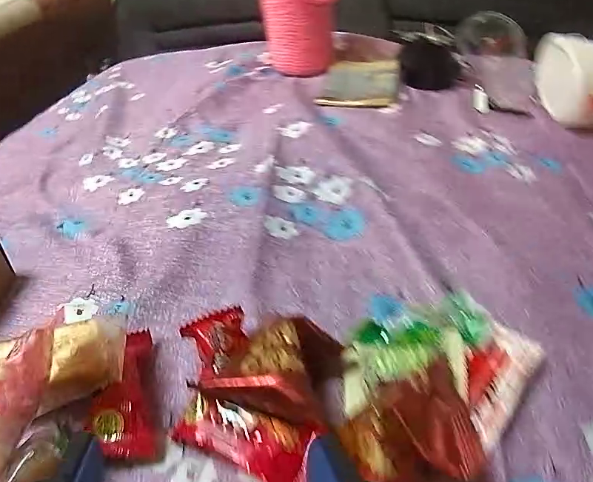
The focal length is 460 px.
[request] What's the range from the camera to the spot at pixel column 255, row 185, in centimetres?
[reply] 31.9
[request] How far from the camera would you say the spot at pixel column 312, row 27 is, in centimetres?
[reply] 47.6
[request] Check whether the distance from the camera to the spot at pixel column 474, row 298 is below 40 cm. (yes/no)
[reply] yes
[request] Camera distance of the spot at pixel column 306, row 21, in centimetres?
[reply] 47.1
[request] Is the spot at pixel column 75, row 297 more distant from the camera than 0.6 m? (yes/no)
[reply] no
